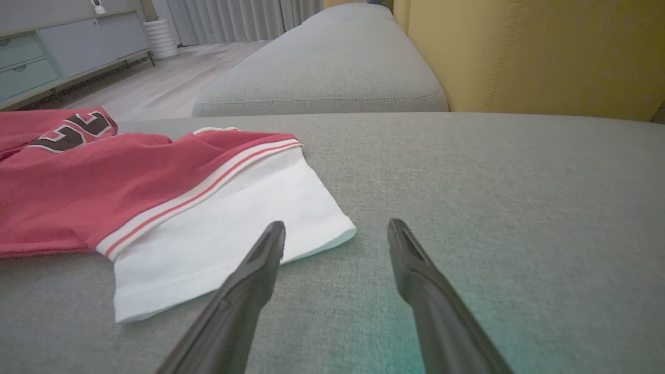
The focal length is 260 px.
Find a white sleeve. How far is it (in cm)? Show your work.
Position in the image: (223, 228)
Endpoints: (114, 272), (327, 191)
Size in the image = √((327 − 114)² + (272 − 191)²) = 228 px
Physical size ≈ 13.7 cm
Depth = focal length × physical size ÷ size in the image = 260 × 13.7 ÷ 228 = 15.6 cm
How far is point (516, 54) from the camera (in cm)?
36.9
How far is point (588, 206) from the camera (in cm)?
16.6
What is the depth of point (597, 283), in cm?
12.6
